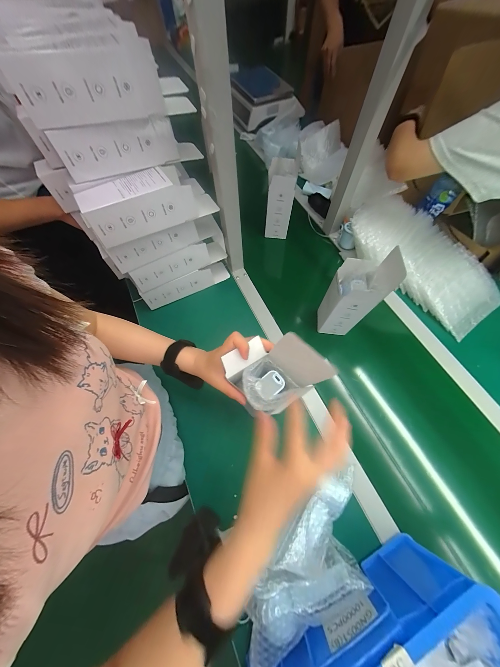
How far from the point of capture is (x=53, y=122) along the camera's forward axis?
0.314 meters

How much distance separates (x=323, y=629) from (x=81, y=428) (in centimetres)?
45.4

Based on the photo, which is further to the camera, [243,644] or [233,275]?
[233,275]

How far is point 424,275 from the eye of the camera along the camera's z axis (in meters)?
0.571

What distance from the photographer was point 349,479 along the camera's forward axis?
0.382 meters

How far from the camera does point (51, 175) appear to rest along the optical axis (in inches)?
15.93

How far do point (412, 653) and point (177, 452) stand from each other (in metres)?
0.380

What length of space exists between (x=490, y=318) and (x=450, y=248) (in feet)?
0.729

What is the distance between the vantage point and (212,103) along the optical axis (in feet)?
0.993

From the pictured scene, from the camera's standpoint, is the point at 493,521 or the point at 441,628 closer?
the point at 441,628

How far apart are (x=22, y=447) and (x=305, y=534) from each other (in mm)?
380

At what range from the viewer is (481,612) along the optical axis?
0.245m

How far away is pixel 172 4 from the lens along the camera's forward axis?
1277mm

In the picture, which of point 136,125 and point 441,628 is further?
point 136,125

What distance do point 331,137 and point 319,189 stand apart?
19.8 cm

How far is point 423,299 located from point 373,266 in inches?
10.45

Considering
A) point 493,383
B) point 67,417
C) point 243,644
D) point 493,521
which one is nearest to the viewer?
point 67,417

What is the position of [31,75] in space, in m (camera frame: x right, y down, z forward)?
(-0.285, -0.336, 0.280)

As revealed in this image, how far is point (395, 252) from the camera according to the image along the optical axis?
0.377m

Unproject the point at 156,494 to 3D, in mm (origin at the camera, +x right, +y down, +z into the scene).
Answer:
(-154, 266, 354)

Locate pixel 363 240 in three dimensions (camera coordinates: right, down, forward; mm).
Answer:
(309, -253, 583)

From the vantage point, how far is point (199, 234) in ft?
1.690

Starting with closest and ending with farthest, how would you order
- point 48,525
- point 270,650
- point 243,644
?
point 48,525 → point 270,650 → point 243,644
